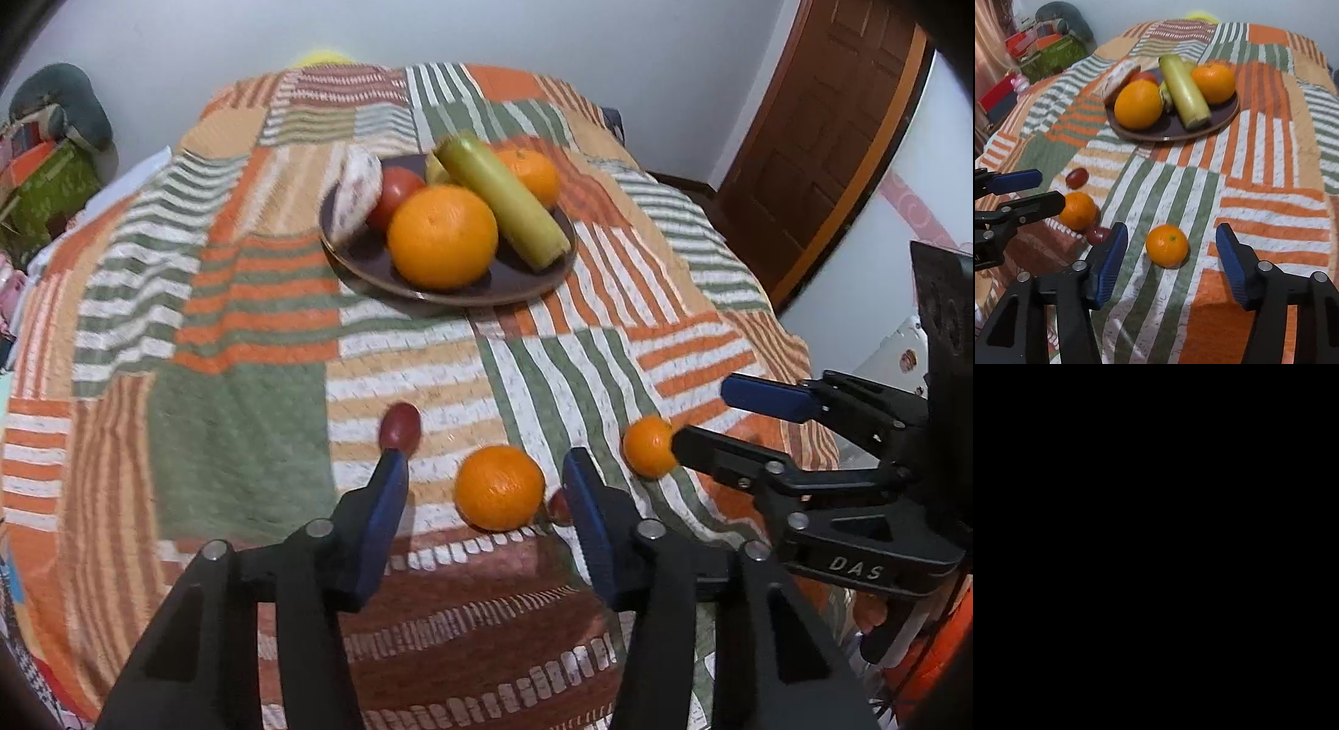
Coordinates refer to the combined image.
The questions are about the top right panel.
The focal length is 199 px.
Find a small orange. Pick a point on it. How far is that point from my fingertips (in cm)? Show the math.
Where the fingertips would meet: at (1172, 234), depth ≈ 12.9 cm
Small orange: at (1166, 245), depth ≈ 14.0 cm
Forward = object depth - fingertip depth = 14.0 - 12.9 = 1.1 cm
Right of the fingertips ≈ -0.4 cm
Down from the fingertips ≈ 1.2 cm
Straight-line distance = √(forward² + right² + down²) = √(1.1² + (-0.4)² + 1.2²) = 1.7 cm
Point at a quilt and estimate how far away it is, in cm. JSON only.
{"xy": [1256, 191], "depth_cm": 18.6}
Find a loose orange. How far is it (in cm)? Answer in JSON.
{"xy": [1077, 211], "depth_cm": 16.0}
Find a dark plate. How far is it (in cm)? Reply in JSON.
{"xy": [1170, 137], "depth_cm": 22.0}
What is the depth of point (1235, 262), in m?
0.083
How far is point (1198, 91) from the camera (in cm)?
21.6
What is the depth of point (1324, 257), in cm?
12.5
